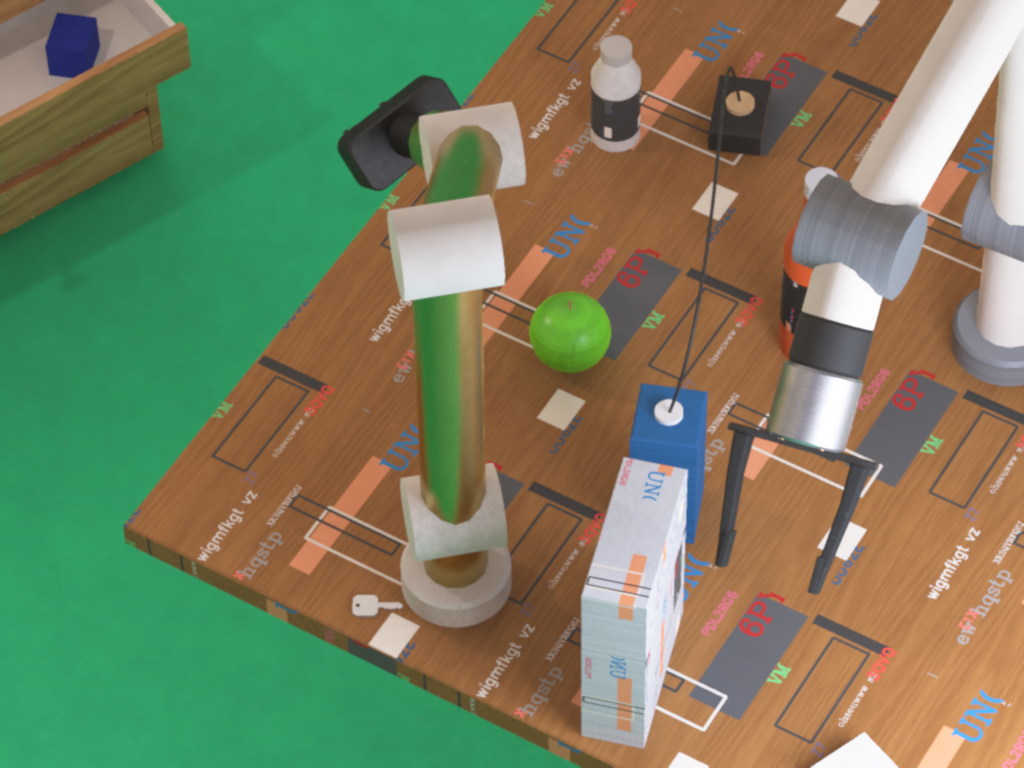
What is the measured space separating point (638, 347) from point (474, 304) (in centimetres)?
54.9

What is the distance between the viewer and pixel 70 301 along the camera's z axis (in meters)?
4.856

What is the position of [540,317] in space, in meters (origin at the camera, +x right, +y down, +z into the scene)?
(0.026, -0.061, 3.828)

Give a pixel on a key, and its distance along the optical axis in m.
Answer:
[371,606], 3.698 m

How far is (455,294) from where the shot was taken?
131.00 inches

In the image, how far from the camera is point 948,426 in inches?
150.34

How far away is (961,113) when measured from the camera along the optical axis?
3.344m

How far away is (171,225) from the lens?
4927 millimetres

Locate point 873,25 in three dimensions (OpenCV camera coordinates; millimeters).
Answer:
(361, -358, 4132)

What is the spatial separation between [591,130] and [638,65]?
10.7 cm

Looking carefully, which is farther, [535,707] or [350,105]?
[350,105]

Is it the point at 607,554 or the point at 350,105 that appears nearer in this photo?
the point at 607,554

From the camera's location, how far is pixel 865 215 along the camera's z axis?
3.317 m

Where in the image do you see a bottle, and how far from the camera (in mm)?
[615,96], 3969 mm

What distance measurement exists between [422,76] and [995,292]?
1.834 ft

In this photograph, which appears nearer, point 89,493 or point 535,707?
point 535,707

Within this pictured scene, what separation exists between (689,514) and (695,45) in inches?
24.22

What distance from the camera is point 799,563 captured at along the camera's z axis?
3.725 metres

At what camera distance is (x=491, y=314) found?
153.87 inches
